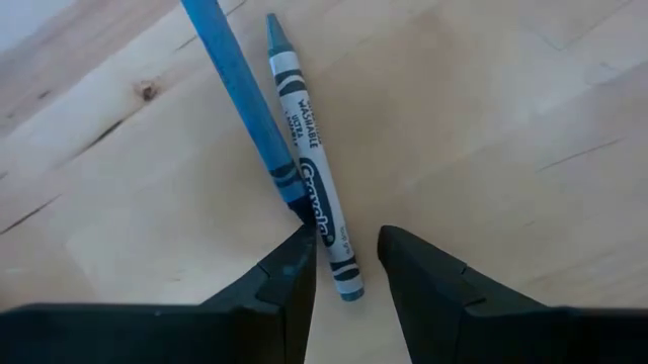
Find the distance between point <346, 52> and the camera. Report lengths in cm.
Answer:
9.4
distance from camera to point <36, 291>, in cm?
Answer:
12.7
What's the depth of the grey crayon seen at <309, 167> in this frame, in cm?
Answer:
9.6
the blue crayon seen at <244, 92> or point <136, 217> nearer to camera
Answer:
blue crayon seen at <244, 92>
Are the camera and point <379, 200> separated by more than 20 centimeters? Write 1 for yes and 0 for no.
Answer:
0
